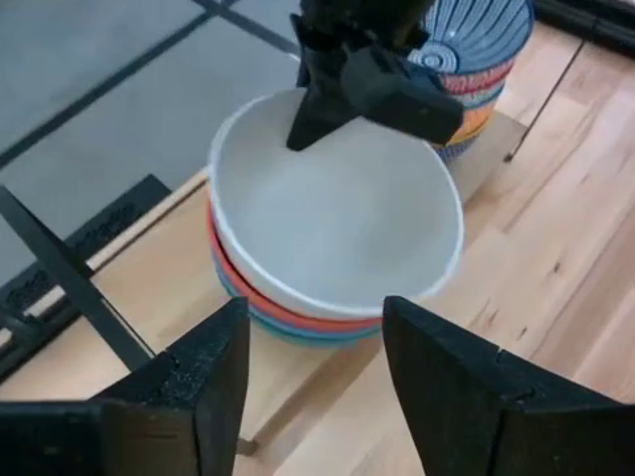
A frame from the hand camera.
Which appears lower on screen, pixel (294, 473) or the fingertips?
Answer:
pixel (294, 473)
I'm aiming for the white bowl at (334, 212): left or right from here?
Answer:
right
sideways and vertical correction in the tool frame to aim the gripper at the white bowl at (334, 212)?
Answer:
right by 31 millimetres, down by 33 millimetres
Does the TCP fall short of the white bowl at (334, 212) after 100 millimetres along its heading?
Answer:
yes
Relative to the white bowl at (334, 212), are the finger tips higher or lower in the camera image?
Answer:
lower
